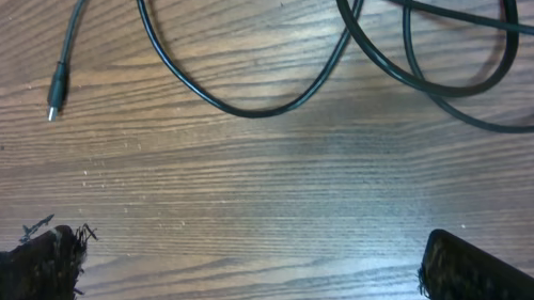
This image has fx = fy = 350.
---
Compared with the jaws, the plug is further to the left in the image.
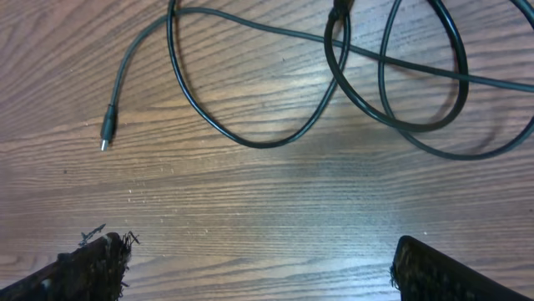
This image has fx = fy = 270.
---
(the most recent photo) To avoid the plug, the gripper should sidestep right.
